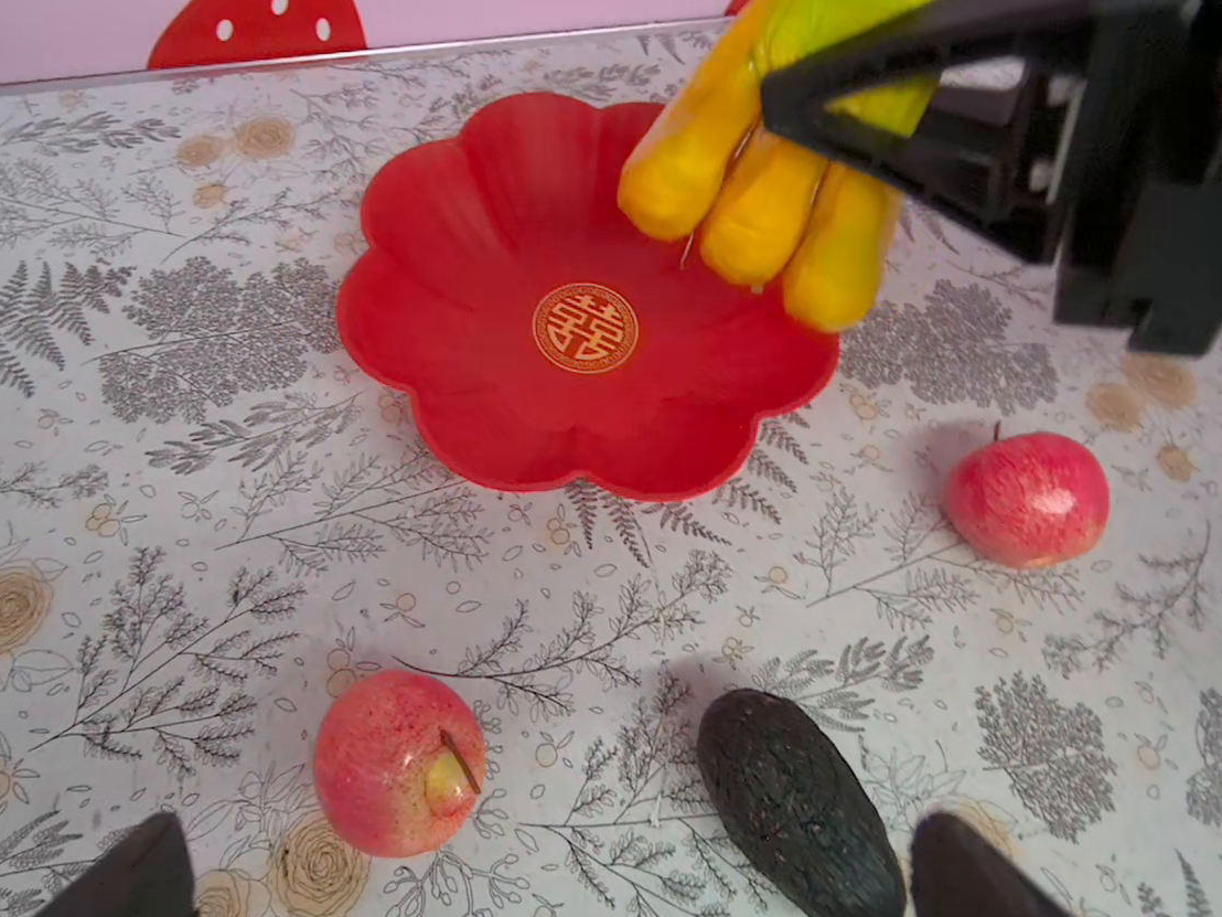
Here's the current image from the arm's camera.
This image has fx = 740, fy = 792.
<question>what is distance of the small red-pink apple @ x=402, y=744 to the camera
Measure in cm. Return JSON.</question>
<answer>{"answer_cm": 25.8}</answer>
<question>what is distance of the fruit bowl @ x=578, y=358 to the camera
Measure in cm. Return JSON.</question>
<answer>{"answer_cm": 41.1}</answer>
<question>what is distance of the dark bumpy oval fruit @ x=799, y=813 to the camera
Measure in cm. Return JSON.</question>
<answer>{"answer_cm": 26.2}</answer>
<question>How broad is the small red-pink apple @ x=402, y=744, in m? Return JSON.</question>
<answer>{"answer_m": 0.060}</answer>
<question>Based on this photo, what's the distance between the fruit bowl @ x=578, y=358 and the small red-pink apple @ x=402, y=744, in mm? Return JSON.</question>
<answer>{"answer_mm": 216}</answer>
